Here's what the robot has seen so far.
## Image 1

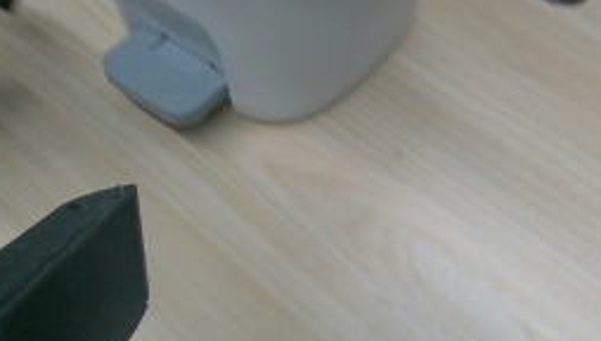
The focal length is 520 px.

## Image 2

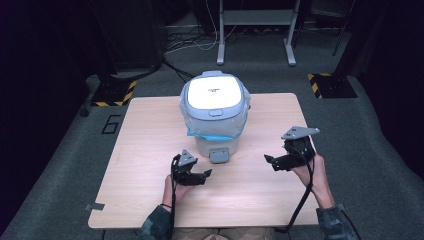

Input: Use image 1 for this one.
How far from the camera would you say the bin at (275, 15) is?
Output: 0.234 m
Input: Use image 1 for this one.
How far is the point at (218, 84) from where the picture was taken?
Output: 0.291 m
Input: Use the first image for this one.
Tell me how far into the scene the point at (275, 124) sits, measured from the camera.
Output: 0.308 m
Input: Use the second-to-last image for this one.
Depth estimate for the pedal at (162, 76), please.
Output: 0.288 m
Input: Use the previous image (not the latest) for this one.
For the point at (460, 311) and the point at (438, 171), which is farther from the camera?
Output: The point at (438, 171)
